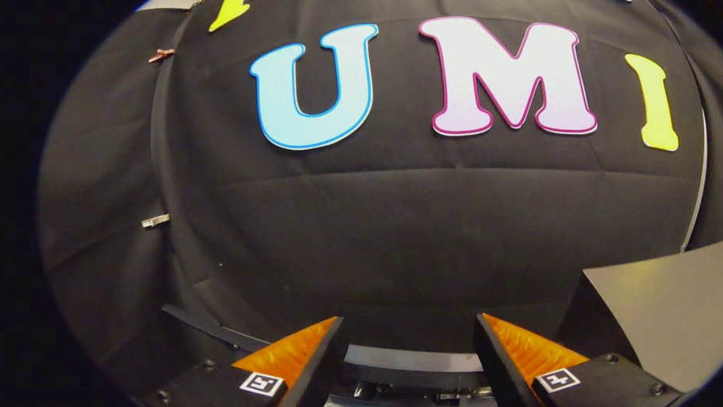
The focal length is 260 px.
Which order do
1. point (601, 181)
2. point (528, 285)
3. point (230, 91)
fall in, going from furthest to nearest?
1. point (230, 91)
2. point (528, 285)
3. point (601, 181)

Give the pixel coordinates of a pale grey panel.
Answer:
(679, 302)

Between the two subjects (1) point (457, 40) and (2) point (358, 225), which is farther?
(2) point (358, 225)

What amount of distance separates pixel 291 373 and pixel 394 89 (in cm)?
50.6

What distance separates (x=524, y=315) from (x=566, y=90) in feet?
2.034

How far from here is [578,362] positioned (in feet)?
0.187

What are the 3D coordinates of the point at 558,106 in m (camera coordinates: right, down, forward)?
(0.364, -0.229, 0.354)

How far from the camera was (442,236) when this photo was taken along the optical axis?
506 mm

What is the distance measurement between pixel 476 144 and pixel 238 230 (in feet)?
2.163

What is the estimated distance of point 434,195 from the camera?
0.488m

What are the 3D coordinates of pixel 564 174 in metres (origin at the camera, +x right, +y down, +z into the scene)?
(0.392, -0.074, 0.387)

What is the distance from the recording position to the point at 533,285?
0.466 m

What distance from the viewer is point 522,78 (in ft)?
1.194

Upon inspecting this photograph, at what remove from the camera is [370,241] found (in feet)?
1.838

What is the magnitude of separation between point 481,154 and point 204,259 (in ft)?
3.035

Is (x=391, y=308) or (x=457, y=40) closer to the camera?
(x=457, y=40)

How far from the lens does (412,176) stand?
0.491 m

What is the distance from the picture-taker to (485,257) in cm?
48.8
